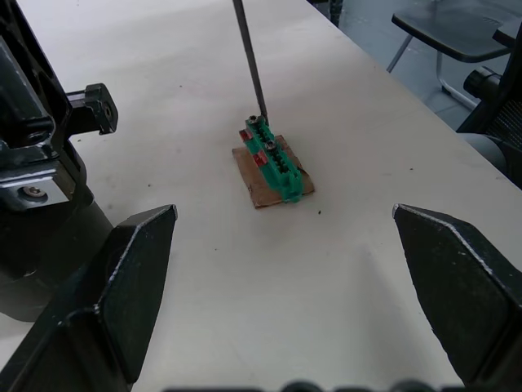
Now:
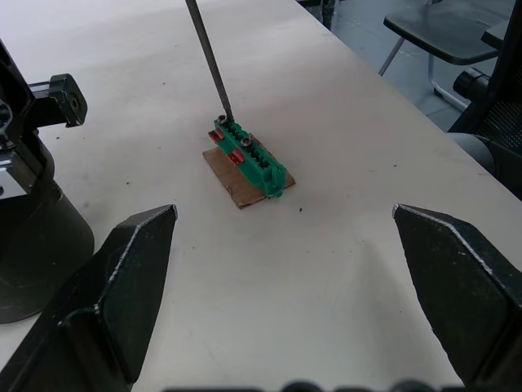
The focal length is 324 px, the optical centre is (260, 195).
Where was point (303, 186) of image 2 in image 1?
[323, 192]
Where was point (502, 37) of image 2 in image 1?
[514, 36]
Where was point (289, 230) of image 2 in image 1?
[309, 233]
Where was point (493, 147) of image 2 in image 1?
[505, 148]
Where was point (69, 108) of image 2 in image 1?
[104, 116]
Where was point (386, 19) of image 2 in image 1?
[394, 16]
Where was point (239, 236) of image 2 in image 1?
[260, 238]
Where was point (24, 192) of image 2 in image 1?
[67, 199]
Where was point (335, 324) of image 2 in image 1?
[356, 325]
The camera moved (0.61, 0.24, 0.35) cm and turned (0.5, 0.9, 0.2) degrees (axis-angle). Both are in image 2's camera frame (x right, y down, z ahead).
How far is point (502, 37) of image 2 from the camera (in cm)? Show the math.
Same point in image 1: (514, 36)
Lens distortion: small
Without the rotation = (514, 36) rotated by (-0.5, -0.9, -0.2) degrees = (504, 41)
Disparity in y = 41 - 37 = 4 px, too small to triangulate
Depth ~ 47.6 cm
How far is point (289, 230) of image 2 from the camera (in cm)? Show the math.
Same point in image 1: (309, 233)
Lens distortion: small
Without the rotation = (309, 233) rotated by (-0.5, -0.9, -0.2) degrees = (304, 236)
Disparity in x = 304 - 289 = 15 px
Pixels from centre = 304 - 260 = 44 px
Depth = (focal length * move right - pixels from centre * move ahead) / disparity = (324 * 0.61 - 44 * 0.35) / 15 = (197.64 - 15.4) / 15 = 182.24 / 15 = 12.1 cm
